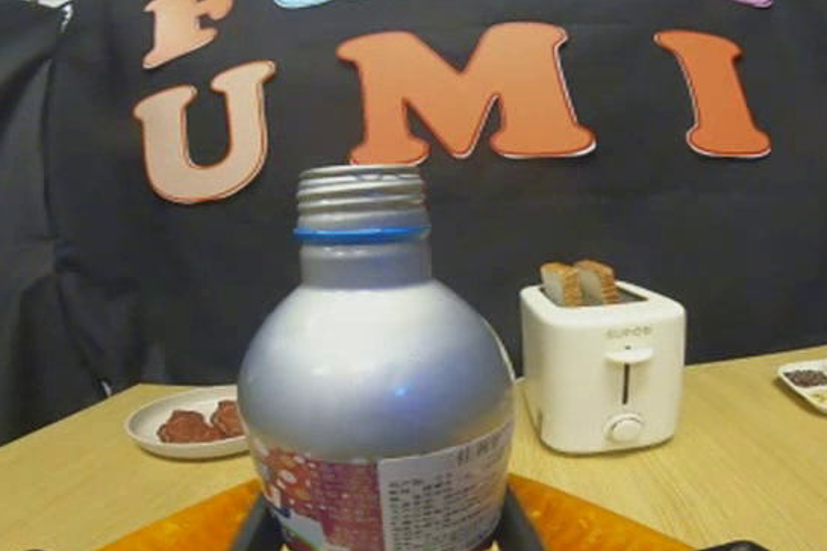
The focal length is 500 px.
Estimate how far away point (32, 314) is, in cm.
101.5
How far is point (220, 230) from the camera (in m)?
0.96
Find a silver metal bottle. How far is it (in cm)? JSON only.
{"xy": [376, 377], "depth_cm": 9.7}
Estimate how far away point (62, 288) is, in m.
1.08
